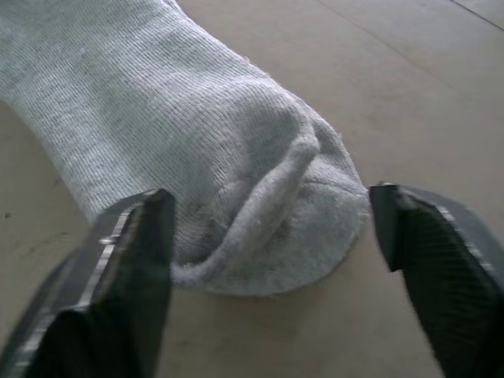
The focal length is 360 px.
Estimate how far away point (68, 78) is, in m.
0.16
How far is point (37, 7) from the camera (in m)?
0.17
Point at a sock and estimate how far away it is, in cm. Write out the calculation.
Position in the image: (137, 103)
Endpoints: (83, 210), (222, 44)
Size in the image = sqrt((222 - 83)^2 + (210 - 44)^2) = 217 px
Real size ≈ 8.1 cm
Depth = focal length * real size / size in the image = 360 * 8.1 / 217 = 13.4 cm
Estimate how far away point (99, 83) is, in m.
0.15
